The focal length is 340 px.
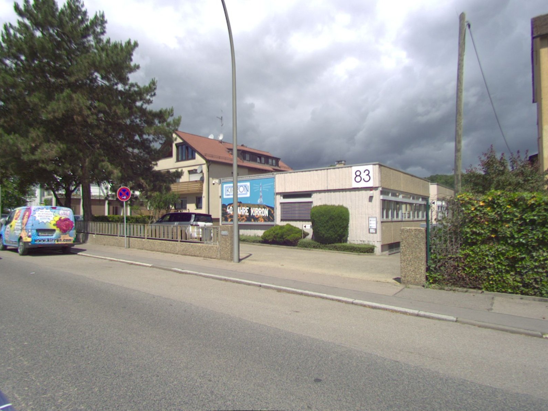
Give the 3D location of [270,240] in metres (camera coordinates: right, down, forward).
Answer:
(-0.26, 2.16, 21.85)

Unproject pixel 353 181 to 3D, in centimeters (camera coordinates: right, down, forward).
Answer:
(463, -139, 2026)

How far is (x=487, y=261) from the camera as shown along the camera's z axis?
6.90 m

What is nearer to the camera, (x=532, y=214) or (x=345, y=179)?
(x=532, y=214)

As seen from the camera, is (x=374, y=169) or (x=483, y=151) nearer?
(x=483, y=151)

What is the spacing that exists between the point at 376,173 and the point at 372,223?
2763mm

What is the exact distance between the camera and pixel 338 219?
19.3 metres

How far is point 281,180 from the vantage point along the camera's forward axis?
76.1 feet

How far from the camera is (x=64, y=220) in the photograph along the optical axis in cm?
1271

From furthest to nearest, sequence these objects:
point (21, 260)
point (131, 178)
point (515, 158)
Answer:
point (131, 178)
point (515, 158)
point (21, 260)

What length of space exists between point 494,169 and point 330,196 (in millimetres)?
8575

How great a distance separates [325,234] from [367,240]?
2426mm

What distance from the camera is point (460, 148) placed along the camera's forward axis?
9.32m

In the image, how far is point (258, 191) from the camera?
79.7ft

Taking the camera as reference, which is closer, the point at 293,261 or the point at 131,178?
the point at 293,261

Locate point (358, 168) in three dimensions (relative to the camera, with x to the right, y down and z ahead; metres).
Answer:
(4.86, -2.07, 20.13)

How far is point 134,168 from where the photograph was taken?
1917cm

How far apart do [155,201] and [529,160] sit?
2644 cm

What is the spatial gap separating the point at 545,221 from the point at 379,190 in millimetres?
13191

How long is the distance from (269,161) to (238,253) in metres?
32.8

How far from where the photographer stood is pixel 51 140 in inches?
602

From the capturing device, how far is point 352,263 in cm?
1222

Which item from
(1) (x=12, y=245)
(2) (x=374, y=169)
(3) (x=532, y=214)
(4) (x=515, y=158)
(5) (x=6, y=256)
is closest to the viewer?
(3) (x=532, y=214)
